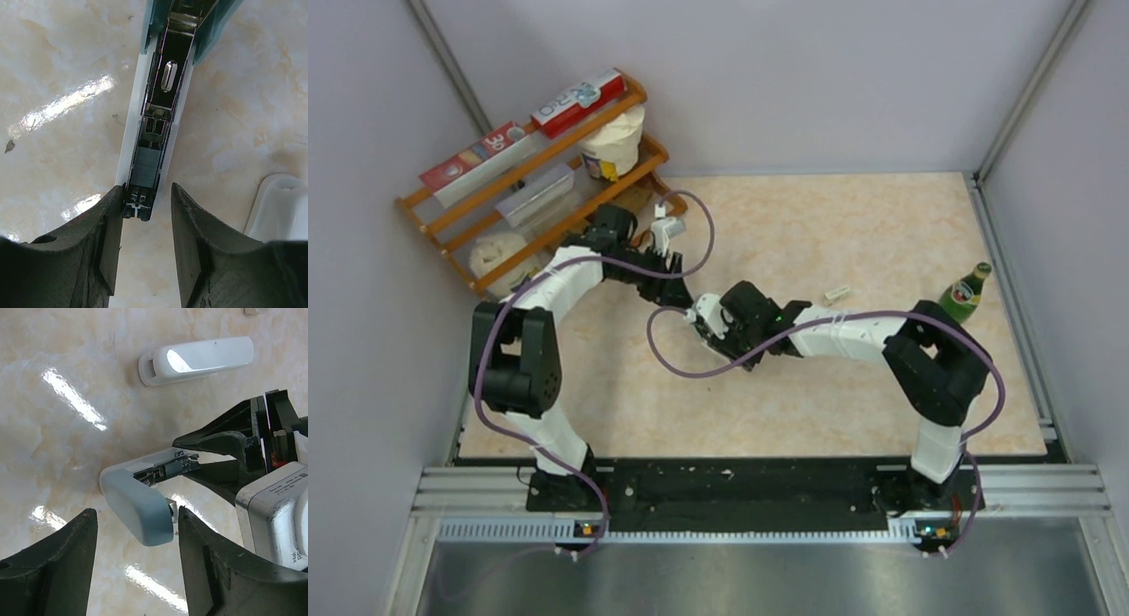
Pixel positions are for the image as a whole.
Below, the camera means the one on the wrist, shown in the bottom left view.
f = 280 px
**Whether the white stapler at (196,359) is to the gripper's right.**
Yes.

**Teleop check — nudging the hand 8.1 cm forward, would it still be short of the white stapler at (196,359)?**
Yes.

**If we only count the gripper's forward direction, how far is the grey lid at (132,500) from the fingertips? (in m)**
Looks like 0.012 m.

